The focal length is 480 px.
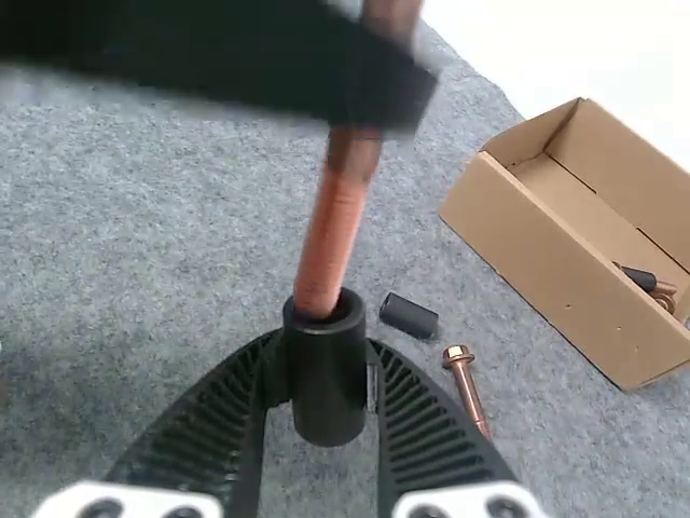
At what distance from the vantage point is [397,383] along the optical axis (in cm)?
11.0

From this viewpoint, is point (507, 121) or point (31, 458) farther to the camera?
point (507, 121)

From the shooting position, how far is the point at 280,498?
23.6 cm

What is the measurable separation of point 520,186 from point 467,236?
62 millimetres

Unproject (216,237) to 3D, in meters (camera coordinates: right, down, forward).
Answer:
(-0.089, -0.014, 0.310)

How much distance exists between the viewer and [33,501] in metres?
0.20

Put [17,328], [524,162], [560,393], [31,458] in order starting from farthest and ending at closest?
1. [524,162]
2. [560,393]
3. [17,328]
4. [31,458]

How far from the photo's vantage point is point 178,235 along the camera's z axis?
0.30 metres

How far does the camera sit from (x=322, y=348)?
0.11 m

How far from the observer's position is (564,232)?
318 mm

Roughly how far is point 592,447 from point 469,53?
43.5cm

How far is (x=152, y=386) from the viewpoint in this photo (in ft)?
0.81

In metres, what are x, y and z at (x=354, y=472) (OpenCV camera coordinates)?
(-0.001, 0.111, 0.254)

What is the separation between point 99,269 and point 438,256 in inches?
8.82

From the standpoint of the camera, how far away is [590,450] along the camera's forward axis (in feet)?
1.00

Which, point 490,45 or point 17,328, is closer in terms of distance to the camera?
point 17,328

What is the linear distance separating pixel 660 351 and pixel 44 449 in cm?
34.3

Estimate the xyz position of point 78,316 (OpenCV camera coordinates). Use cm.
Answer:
(-14.5, 3.0, 25.5)

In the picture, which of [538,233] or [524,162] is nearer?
[538,233]

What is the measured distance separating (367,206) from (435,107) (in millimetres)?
170

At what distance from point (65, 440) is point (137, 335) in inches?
2.32

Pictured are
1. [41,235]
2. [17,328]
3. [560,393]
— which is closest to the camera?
[17,328]

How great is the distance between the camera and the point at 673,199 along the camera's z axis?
17.31 inches
